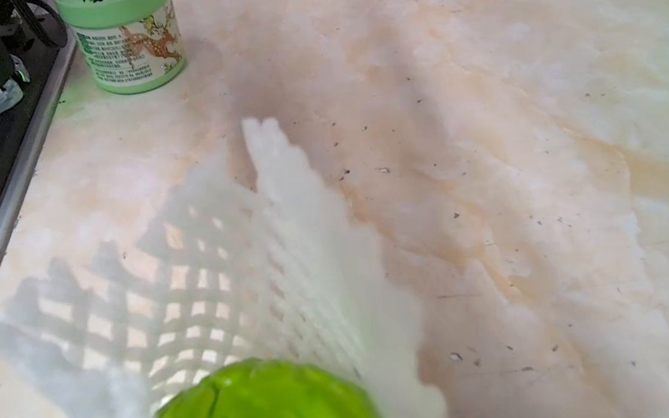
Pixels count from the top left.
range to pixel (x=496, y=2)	31.9 centimetres
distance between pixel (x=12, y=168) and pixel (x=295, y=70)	17.5 centimetres
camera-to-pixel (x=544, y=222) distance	19.2 centimetres
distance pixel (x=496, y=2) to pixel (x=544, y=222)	19.0 centimetres
